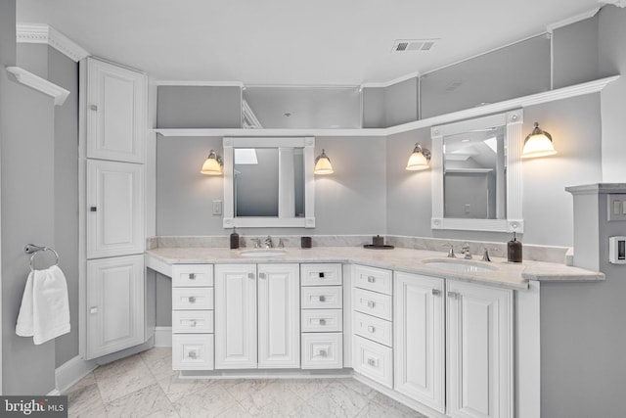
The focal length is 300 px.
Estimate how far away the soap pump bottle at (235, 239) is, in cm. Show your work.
Edges: (234, 227), (234, 249)
Actual size: about 20.0 cm
Size in pixels = 249 - 227 = 22 px
Distance from the camera = focal length * actual size / size in pixels = 300 * 20.0 / 22 = 272.7 cm
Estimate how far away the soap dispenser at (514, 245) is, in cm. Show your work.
Edges: (514, 232), (514, 262)
Actual size: about 20.8 cm
Size in pixels = 262 - 232 = 30 px
Distance from the camera = focal length * actual size / size in pixels = 300 * 20.8 / 30 = 208.0 cm
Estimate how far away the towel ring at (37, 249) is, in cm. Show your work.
Edges: (25, 253), (58, 253)
Actual size: about 17.4 cm
Size in pixels = 58 - 25 = 33 px
Distance from the camera = focal length * actual size / size in pixels = 300 * 17.4 / 33 = 158.2 cm
